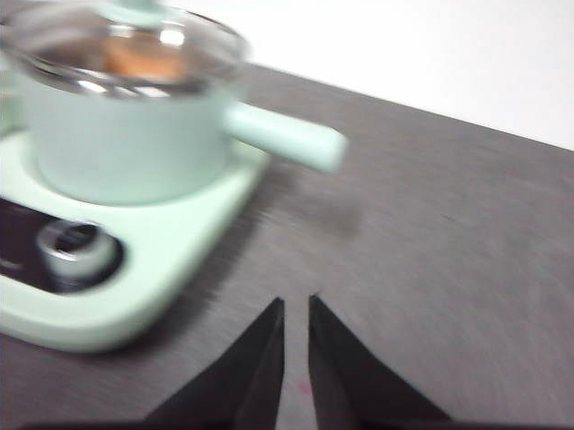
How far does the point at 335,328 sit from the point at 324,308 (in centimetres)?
1.4

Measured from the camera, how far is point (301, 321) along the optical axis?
0.300m

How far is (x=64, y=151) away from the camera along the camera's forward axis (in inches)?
10.28

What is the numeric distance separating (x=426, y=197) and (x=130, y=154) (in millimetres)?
324

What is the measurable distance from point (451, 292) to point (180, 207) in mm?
233

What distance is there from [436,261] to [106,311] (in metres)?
0.279

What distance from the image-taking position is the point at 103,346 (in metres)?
0.228

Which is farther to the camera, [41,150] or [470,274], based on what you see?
[470,274]

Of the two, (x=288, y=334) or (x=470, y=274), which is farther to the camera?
(x=470, y=274)

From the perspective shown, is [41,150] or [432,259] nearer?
[41,150]

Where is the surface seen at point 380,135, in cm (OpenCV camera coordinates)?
(12.9, -11.1, 56.7)

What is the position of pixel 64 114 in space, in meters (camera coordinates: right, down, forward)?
(-0.130, -0.059, 0.243)

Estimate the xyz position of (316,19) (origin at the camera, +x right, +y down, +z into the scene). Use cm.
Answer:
(4.6, -30.5, 63.7)

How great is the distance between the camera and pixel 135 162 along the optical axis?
266 millimetres

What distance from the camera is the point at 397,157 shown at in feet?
1.718

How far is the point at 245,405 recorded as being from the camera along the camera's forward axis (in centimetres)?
7.1

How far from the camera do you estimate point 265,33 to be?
67.2 cm

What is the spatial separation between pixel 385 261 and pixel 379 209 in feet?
0.261

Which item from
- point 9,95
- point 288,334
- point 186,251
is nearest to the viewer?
point 186,251

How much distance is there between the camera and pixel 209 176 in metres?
0.311

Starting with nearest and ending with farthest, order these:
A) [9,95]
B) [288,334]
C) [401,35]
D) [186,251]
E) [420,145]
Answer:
[186,251]
[288,334]
[9,95]
[420,145]
[401,35]

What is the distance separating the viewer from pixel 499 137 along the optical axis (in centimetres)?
62.6

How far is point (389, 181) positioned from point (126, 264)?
31.9cm
